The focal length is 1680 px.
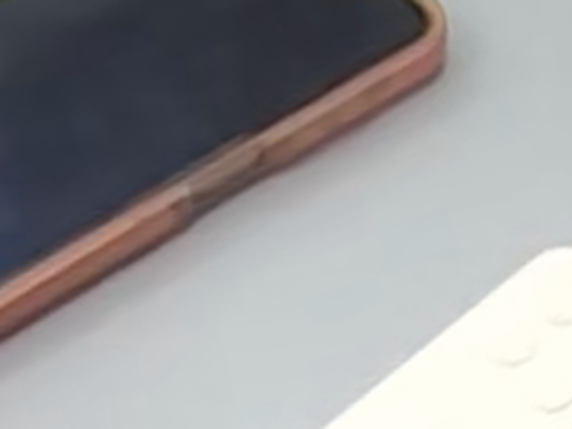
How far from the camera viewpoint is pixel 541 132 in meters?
0.387

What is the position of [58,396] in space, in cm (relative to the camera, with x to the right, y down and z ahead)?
(-4.5, 3.6, 34.0)

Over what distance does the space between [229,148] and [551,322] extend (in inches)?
4.45

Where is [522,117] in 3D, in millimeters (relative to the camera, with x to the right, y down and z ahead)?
(55, -23, 391)

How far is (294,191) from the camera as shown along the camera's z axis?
0.367m

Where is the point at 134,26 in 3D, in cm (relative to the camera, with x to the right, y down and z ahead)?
(-3.4, -4.2, 37.9)

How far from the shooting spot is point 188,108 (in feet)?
1.204

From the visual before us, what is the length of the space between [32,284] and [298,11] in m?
0.089

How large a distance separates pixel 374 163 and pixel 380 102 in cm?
1.4

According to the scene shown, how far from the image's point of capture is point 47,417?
0.338 metres

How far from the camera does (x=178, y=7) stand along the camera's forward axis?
0.380 m

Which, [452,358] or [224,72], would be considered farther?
[224,72]

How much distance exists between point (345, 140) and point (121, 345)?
68 mm

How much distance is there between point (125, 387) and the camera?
0.343 m

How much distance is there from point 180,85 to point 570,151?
92 mm

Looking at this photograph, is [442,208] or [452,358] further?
[442,208]

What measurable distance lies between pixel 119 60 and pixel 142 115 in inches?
0.63

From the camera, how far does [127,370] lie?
345 millimetres

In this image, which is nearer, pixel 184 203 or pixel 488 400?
pixel 488 400

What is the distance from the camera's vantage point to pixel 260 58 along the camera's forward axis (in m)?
0.373

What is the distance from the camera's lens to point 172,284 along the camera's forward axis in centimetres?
35.5
